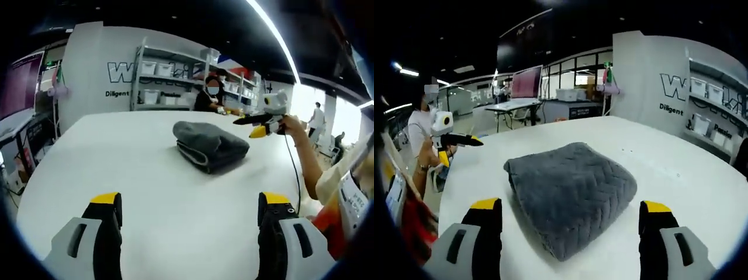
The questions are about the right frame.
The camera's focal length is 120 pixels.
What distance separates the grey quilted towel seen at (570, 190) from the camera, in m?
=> Approximately 0.154 m.
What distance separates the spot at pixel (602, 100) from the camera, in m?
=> Approximately 2.599 m.
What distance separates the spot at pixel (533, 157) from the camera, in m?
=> Approximately 0.217 m.
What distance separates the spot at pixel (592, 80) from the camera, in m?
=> Approximately 3.616 m.
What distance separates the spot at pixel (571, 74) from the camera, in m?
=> Approximately 4.296 m.
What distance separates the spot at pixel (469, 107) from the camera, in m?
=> Approximately 4.365 m.
